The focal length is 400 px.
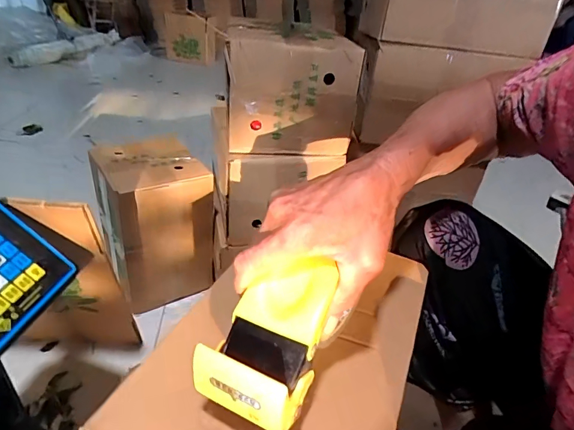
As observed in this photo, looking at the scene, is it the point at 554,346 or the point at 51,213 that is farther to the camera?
the point at 51,213

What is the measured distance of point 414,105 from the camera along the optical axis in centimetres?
82.0

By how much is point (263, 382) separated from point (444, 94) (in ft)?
1.058

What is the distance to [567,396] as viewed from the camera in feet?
1.018

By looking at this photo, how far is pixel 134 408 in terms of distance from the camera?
272mm

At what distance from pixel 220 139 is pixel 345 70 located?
0.965ft

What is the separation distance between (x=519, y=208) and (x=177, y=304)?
29.02 inches

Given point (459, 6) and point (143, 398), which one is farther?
point (459, 6)

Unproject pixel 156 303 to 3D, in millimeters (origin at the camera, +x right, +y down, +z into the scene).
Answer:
(-290, 197, 887)

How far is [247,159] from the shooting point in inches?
27.79

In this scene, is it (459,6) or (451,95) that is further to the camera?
(459,6)

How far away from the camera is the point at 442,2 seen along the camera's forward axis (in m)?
0.729

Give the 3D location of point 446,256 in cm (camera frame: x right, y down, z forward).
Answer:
(16.5, 4.3, 41.4)

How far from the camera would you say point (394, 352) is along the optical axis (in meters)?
0.331

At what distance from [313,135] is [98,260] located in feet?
1.363

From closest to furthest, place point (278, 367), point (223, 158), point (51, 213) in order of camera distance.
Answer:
point (278, 367)
point (51, 213)
point (223, 158)

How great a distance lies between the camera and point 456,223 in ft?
1.384

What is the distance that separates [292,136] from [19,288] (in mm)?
476

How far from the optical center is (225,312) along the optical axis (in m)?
0.342

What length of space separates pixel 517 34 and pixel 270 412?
907 mm

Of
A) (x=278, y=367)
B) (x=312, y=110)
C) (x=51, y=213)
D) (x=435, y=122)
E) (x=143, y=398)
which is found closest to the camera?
(x=278, y=367)

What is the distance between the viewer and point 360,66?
697mm

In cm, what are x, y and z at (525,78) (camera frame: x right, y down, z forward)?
(21.6, -12.3, 36.1)
